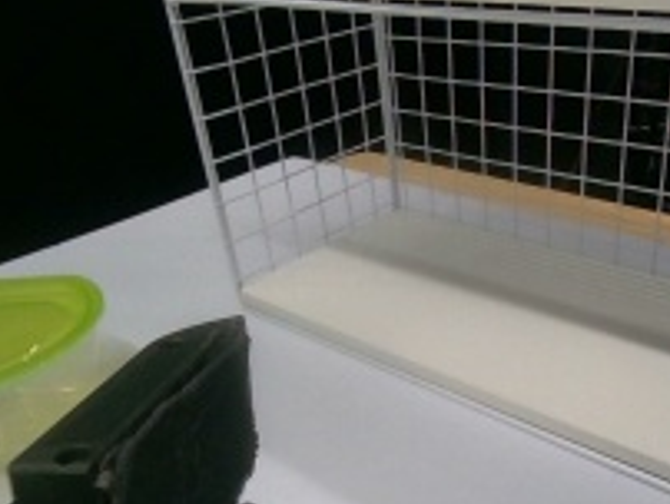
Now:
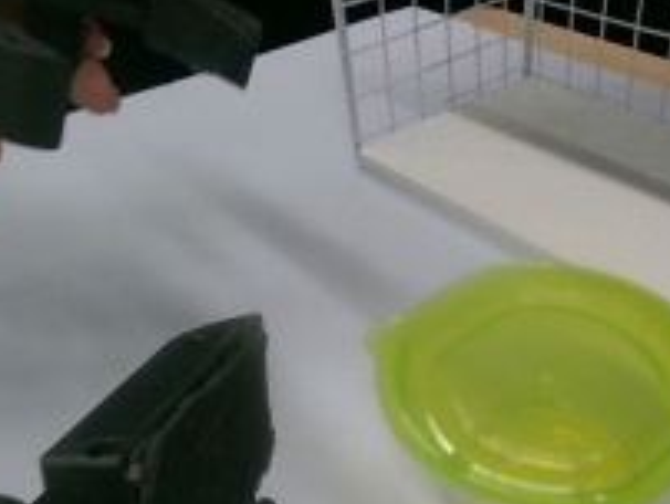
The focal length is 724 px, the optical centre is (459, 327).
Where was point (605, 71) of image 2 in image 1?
[468, 202]
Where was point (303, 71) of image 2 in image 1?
[180, 222]
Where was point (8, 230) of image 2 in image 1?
out of view
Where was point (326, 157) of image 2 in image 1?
[209, 298]
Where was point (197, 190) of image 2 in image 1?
hidden
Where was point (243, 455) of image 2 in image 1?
on the gripper
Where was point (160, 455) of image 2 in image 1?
on the gripper
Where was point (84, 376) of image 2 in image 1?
out of view
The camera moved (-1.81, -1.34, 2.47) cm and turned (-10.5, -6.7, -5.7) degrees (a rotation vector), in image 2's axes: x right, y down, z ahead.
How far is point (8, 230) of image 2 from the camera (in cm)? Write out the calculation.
Same point in image 1: out of view, so can't triangulate
Estimated depth ≈ 39.9 cm
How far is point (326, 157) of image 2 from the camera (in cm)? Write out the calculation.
Same point in image 1: (209, 298)
Lens distortion: small
Without the rotation = (209, 298) rotated by (10.5, 6.7, 5.7) degrees = (306, 145)
Parallax in x = 306 - 326 = -20 px
Pixels from centre = 306 - 459 = -153 px
Depth = (focal length · move right - pixels from centre · move ahead) / parallax = (724 · (-1.81) - (-153) · 2.47) / (-20) = (-1310.44 - (-377.91)) / (-20) = -932.53 / (-20) = 46.6 cm
